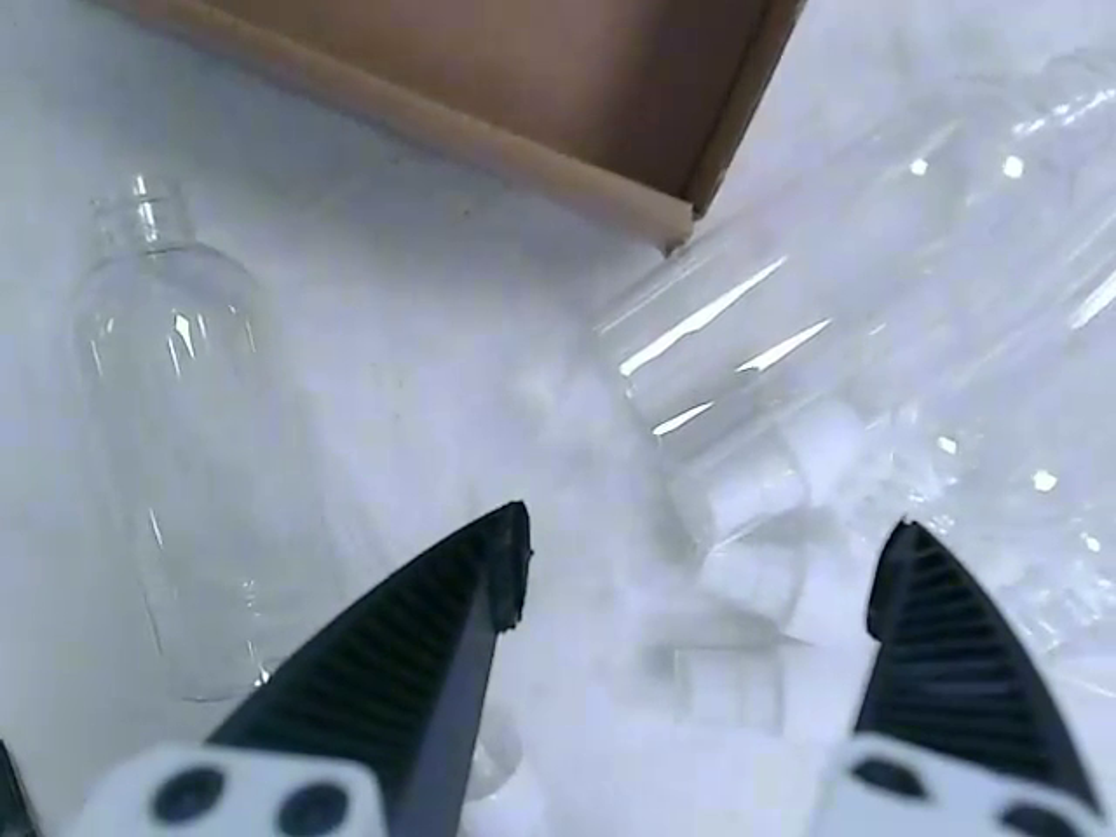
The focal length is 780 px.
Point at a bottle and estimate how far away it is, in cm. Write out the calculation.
Position in the image: (211, 461)
Opposite edges: (103, 460), (299, 404)
Size in the image = √((299 − 103)² + (460 − 404)²) = 204 px
True size ≈ 5.3 cm
Depth = focal length × true size ÷ size in the image = 780 × 5.3 ÷ 204 = 20.3 cm
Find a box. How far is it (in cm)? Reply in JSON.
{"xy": [614, 105], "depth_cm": 17.7}
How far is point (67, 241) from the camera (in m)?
0.191
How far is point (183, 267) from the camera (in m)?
0.190
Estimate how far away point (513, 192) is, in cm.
18.3
